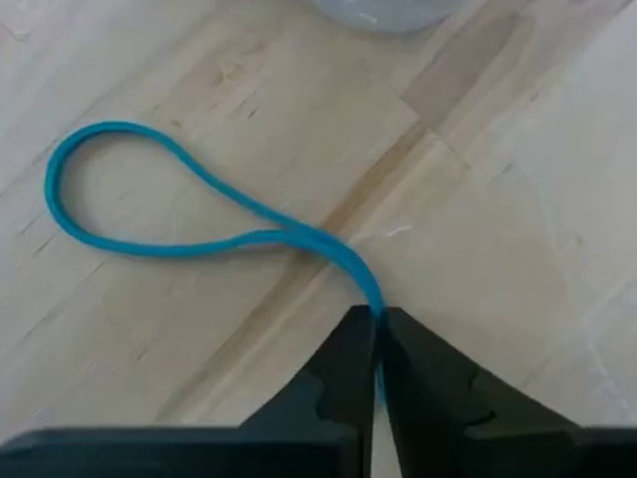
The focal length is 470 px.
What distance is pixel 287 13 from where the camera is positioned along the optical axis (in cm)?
8.3

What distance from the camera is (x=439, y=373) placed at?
0.072 metres

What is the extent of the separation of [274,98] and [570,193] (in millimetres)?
58

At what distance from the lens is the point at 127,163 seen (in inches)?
3.46

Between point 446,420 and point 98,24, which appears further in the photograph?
point 98,24

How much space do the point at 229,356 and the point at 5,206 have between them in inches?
2.00

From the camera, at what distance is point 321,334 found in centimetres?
9.3

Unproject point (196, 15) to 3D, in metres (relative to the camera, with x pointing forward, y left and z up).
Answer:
(0.083, 0.021, 0.039)

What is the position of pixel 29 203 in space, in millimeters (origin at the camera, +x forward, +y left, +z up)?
(90, 54, 7)

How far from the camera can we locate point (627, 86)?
0.273 ft

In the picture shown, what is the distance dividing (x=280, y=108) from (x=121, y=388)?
64 mm

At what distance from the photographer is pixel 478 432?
0.178 feet

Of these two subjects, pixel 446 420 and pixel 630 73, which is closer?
pixel 446 420

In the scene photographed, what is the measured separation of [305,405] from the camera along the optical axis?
6.2 centimetres

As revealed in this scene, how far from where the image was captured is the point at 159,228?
0.090m

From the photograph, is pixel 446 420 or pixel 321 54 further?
pixel 321 54
